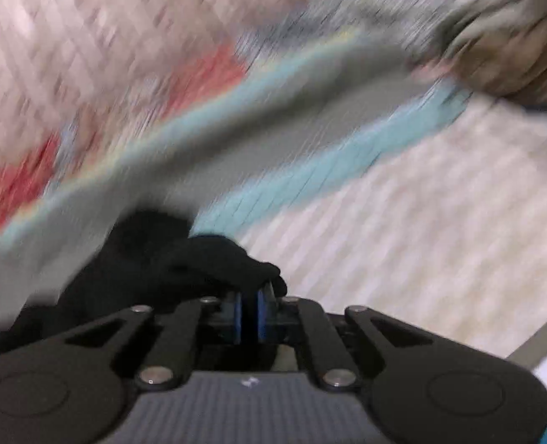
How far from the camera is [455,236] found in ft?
0.804

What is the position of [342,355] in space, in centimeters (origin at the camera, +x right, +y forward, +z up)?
(1.6, 6.5, -3.0)

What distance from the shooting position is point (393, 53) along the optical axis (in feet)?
1.753

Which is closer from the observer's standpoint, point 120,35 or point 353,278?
point 353,278

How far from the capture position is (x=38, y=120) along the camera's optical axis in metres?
1.022

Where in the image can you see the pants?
(178, 261)

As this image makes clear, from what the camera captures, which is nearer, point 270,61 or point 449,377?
point 449,377

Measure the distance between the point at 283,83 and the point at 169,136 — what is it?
242mm

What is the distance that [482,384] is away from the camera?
0.048 metres

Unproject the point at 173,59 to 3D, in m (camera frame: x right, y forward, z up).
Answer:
(-0.402, 1.102, 0.669)

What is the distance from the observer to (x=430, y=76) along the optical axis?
0.474 m

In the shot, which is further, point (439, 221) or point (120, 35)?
point (120, 35)

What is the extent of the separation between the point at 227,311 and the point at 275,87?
0.527m

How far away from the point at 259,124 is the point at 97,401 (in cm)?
54.9

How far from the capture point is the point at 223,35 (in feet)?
3.630

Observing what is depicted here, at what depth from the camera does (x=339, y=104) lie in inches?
21.49

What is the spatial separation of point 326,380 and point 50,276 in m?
0.685

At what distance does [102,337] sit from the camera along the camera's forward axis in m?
0.070
